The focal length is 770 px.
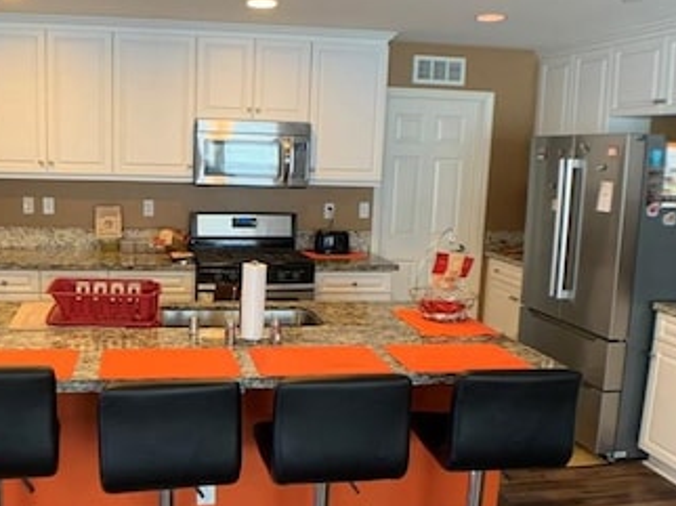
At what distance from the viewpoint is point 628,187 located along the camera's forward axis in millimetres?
4222

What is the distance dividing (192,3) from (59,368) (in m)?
2.51

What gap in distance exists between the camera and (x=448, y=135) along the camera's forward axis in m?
5.97

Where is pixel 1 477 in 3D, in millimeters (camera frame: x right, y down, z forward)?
(-1029, 687, 2229)

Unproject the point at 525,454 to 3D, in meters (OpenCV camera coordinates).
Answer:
(0.62, 0.67, 2.65)

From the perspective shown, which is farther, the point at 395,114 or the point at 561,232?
the point at 395,114

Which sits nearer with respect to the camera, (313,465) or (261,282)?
(313,465)

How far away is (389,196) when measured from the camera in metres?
5.89

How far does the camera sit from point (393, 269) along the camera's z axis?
536 centimetres

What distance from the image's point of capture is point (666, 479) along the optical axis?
13.8 feet

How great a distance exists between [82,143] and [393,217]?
2343 mm

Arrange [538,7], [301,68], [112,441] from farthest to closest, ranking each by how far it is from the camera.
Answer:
1. [301,68]
2. [538,7]
3. [112,441]

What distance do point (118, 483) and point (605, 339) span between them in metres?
2.95

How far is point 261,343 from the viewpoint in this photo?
291 centimetres

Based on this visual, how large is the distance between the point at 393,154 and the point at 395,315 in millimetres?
2568

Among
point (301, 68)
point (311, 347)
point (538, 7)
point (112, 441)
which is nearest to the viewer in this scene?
point (112, 441)

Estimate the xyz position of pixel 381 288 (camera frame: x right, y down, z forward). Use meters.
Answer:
(0.28, 0.25, 5.34)

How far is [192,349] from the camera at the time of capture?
2.79 meters

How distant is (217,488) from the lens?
116 inches

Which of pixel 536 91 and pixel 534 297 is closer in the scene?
pixel 534 297

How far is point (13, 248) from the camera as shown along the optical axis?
520cm

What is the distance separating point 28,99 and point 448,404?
3.34 meters

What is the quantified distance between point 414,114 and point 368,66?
27.5 inches
